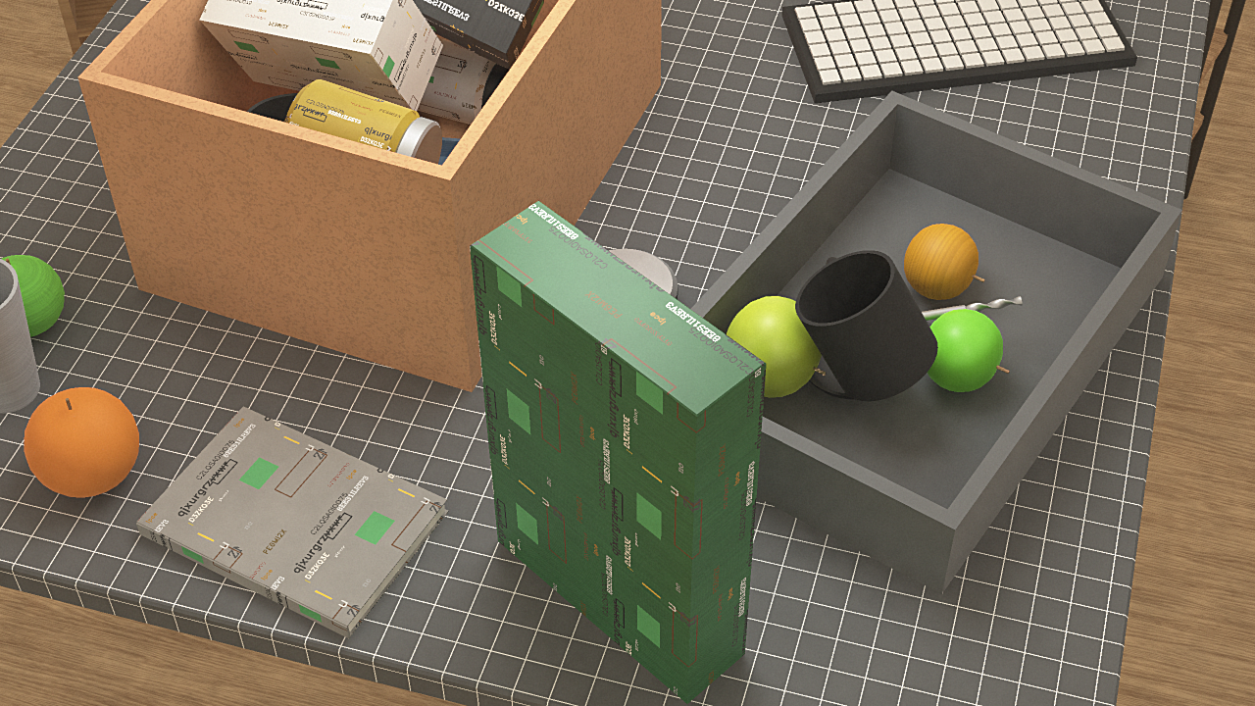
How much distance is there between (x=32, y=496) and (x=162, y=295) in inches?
8.41

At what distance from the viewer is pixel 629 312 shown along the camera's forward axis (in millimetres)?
1071

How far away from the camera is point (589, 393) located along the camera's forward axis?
109.8 cm

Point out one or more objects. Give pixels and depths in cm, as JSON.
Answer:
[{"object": "book", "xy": [294, 520], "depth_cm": 132.6}, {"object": "mug", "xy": [872, 336], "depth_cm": 130.5}]

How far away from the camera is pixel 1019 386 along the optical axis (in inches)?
56.02

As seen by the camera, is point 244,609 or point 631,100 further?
point 631,100

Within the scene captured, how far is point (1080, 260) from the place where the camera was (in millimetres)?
1516

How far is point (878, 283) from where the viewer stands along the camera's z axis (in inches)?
53.68

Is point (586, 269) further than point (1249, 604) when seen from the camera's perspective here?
No

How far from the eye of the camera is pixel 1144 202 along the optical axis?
1.46 m

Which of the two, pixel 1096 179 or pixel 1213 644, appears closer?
pixel 1096 179

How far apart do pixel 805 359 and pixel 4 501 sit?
0.60 m

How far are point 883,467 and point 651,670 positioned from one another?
0.25m

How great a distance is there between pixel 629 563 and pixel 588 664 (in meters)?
0.11

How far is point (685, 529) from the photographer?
110.0cm

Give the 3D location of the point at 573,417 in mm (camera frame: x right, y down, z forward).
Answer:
(-33, 39, 1131)

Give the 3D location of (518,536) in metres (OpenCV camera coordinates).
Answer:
(-0.077, 0.129, 1.297)

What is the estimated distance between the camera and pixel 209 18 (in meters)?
1.44
